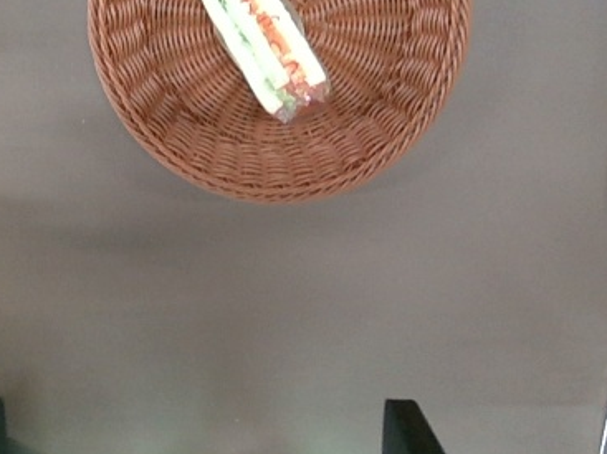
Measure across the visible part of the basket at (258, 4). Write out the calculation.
Physical span ~ 28.9 cm
Opposite edges: (90, 4), (468, 4)
Span in the image = 468 - 90 = 378 px
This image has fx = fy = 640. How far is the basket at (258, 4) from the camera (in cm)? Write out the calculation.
Depth = focal length * physical span / span in the image = 640 * 28.9 / 378 = 48.9 cm
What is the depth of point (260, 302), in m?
0.64
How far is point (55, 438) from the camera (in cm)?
70.6
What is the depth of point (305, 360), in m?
0.67
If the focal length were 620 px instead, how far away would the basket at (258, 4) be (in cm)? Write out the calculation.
Depth = focal length * physical span / span in the image = 620 * 28.9 / 378 = 47.4 cm
